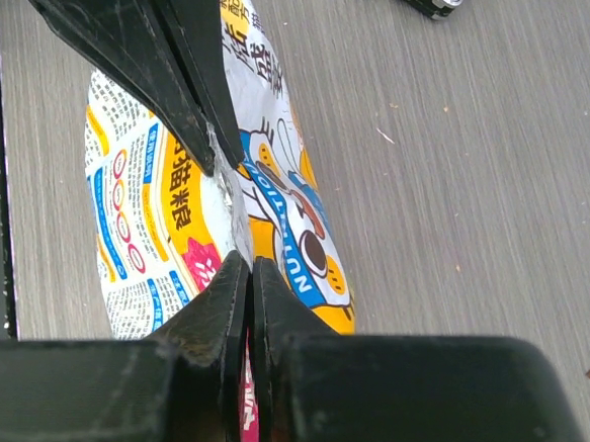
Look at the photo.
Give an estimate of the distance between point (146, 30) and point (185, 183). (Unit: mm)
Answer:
87 millimetres
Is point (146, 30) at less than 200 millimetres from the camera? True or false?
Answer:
True
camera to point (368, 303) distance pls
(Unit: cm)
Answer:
43.9 centimetres
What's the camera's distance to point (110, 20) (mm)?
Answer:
98 millimetres
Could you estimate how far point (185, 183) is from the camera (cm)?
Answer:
18.5 centimetres
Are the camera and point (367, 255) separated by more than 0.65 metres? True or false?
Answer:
False
